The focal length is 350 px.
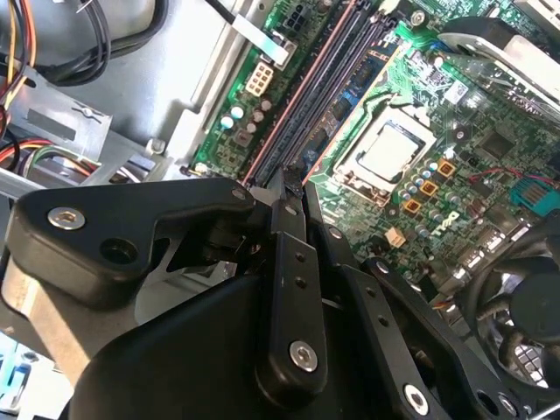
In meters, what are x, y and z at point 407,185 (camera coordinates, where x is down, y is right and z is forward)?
(-0.019, 0.099, 0.265)

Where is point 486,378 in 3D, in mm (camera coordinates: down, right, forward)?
(41, 51, 84)

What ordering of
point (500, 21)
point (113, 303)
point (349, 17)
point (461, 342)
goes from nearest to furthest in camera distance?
point (113, 303) → point (461, 342) → point (500, 21) → point (349, 17)

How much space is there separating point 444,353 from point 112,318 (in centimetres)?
8.0

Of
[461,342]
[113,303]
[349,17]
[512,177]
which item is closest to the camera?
[113,303]

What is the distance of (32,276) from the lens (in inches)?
2.59

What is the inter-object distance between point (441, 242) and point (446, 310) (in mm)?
56

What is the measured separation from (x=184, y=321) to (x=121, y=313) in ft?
0.045

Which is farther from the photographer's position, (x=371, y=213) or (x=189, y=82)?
(x=371, y=213)

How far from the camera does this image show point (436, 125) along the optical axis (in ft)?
0.799

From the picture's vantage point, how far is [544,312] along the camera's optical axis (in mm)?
199

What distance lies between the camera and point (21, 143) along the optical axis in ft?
0.748

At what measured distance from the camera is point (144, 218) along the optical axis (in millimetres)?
80

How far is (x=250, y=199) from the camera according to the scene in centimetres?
11.8

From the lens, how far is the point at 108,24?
0.736 ft

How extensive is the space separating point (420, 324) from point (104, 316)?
0.264 ft

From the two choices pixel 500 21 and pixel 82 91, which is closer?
pixel 500 21

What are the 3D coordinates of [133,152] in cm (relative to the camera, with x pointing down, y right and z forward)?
(-4.0, -10.4, 24.5)

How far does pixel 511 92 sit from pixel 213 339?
20.3cm

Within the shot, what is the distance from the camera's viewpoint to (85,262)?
63 mm

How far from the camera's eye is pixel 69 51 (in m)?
0.228
